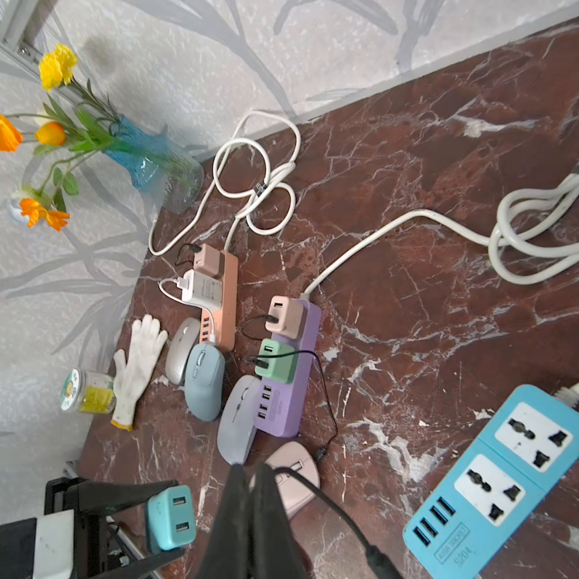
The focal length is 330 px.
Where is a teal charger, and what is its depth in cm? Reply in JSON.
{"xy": [171, 516], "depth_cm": 26.9}
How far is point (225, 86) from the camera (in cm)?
61.1
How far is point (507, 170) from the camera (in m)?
0.338
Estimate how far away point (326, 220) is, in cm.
47.4
